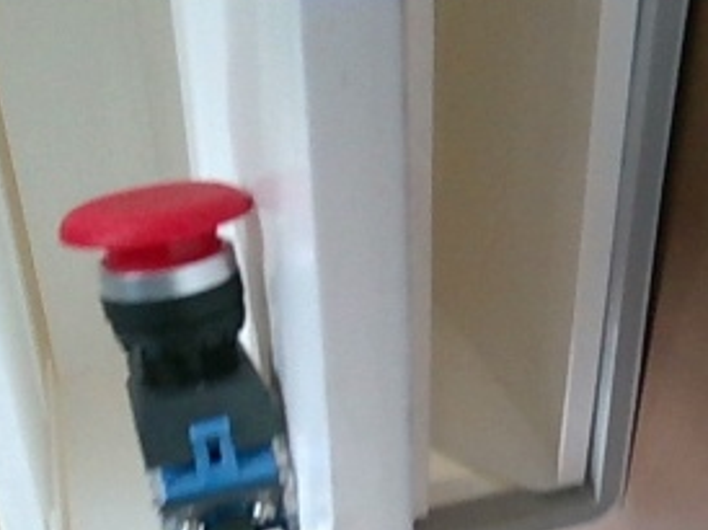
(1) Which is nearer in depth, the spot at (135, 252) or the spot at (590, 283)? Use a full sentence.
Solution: Between the spot at (135, 252) and the spot at (590, 283), the one closer to the camera is the spot at (135, 252).
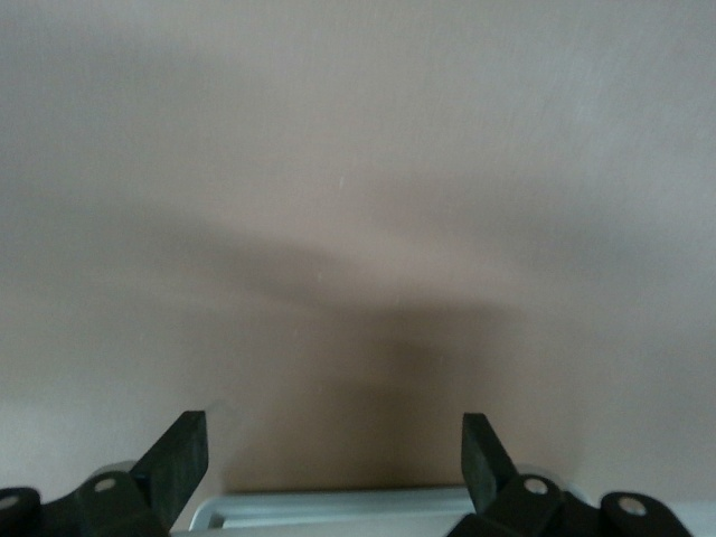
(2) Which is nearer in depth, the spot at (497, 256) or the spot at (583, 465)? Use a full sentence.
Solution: Between the spot at (497, 256) and the spot at (583, 465), the one closer to the camera is the spot at (497, 256).
